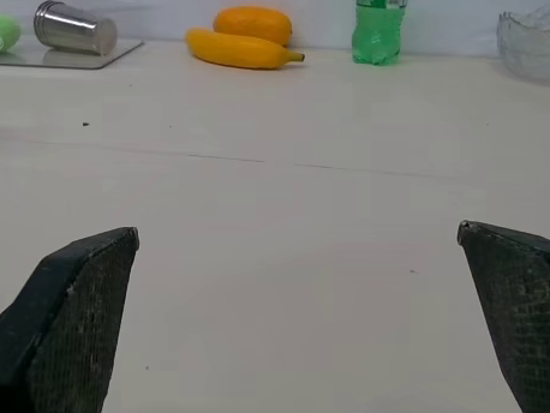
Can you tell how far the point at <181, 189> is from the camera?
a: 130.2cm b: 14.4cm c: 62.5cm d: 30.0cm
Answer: d
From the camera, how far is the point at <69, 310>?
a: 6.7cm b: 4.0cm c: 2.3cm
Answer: a
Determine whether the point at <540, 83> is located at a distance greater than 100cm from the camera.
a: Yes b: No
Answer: b
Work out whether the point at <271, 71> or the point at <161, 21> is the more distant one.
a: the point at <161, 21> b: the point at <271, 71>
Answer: a
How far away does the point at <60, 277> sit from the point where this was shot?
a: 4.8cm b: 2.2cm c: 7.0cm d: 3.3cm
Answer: c
